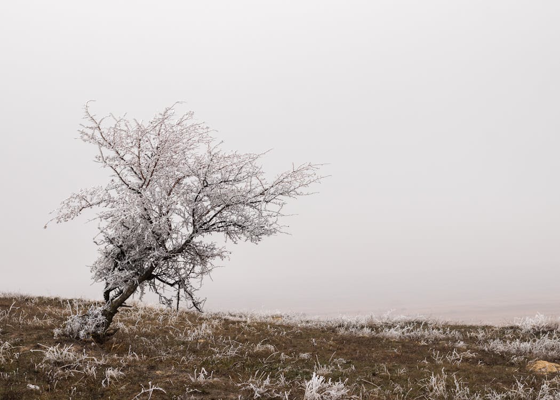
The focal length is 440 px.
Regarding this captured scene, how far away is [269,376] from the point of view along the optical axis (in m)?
8.52

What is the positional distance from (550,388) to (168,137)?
1080cm

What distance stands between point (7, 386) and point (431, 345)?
34.4ft

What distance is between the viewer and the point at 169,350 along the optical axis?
35.7ft

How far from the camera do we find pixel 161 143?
12.4 metres

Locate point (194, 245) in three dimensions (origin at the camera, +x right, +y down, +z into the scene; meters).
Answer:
(-2.47, 1.30, 12.84)

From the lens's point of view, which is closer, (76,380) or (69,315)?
(76,380)

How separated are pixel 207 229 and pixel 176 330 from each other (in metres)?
3.35

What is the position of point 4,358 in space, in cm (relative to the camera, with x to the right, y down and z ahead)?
(-568, 327, 916)

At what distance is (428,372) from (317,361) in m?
2.50

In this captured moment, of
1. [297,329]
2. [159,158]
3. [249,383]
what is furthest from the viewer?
[297,329]

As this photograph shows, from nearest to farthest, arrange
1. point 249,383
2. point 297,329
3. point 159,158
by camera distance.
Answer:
point 249,383, point 159,158, point 297,329

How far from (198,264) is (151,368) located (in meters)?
3.90

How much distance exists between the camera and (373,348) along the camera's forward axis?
1240 centimetres

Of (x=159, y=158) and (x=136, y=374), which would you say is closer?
(x=136, y=374)

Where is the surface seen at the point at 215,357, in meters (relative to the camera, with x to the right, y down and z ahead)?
(-1.50, 3.64, 10.30)

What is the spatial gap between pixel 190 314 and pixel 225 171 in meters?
6.79

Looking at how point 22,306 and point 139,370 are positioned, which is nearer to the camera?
point 139,370

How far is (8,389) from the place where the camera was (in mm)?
7938

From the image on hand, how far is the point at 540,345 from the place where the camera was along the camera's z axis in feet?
41.8

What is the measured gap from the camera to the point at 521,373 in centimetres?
1028

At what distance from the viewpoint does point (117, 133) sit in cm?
1220

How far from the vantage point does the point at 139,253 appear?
12.4 m
